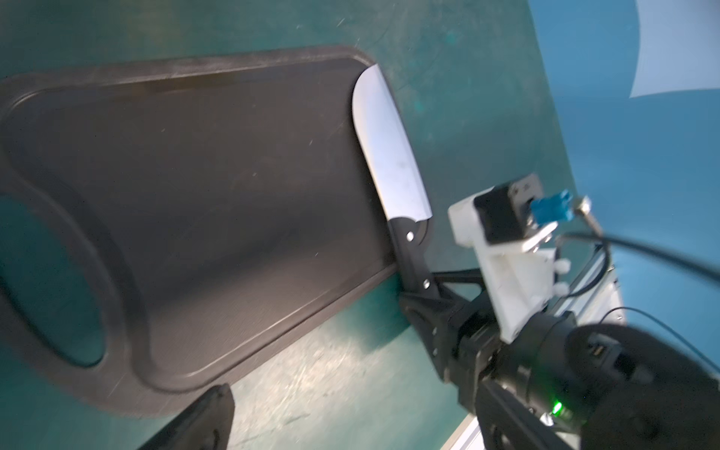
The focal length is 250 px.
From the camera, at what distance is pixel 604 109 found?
42.2 cm

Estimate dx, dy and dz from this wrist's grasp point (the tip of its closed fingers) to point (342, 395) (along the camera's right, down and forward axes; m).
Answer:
(-0.011, 0.077, 0.122)

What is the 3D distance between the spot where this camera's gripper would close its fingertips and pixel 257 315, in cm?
11.8

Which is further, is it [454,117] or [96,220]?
[454,117]

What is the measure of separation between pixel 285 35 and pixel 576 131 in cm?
51.7

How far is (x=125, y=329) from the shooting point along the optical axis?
152 millimetres

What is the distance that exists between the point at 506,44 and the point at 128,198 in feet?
1.587

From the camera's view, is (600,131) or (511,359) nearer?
(511,359)

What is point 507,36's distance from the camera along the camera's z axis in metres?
0.371

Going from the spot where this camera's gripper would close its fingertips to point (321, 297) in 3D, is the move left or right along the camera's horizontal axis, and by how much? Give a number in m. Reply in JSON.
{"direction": "left", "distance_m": 0.029}

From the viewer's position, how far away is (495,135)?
342 mm

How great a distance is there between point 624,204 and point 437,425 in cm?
51.0

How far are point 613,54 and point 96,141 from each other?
2.117 feet

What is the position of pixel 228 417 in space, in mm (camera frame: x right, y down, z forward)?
(-48, 64, 95)

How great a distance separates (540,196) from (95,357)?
10.88 inches

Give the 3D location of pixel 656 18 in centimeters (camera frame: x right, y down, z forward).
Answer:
(43.0, -29.5, 36.2)

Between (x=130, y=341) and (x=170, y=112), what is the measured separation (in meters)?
0.139

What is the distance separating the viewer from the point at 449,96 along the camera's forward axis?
303 mm

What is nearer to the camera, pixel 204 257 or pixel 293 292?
pixel 204 257

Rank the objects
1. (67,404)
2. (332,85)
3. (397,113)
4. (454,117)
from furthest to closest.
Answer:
1. (454,117)
2. (397,113)
3. (332,85)
4. (67,404)

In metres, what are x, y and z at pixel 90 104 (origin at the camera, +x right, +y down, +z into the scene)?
(-0.158, -0.075, 0.150)

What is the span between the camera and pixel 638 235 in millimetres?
467

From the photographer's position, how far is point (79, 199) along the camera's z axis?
145mm

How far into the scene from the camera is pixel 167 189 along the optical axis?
0.165 m

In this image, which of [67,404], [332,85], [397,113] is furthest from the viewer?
[397,113]

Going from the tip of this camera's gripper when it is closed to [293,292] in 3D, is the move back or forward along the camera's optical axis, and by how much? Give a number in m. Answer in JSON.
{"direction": "forward", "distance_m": 0.106}

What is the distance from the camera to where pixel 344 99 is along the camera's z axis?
233mm
